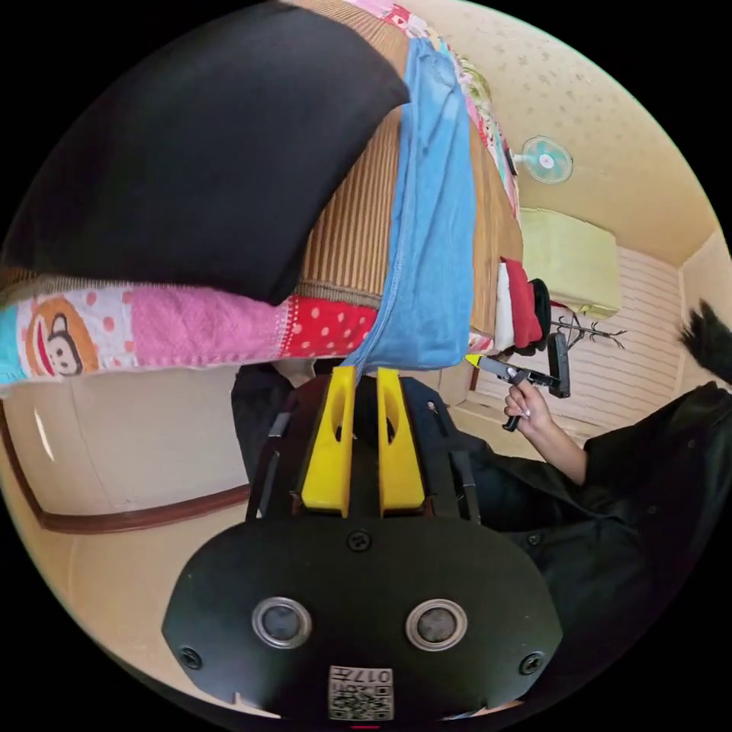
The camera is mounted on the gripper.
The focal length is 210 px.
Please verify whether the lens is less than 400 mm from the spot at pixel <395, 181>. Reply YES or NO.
YES
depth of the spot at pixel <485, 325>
565 mm
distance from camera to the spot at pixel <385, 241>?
246 mm
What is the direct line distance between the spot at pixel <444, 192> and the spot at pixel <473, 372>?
2665 mm
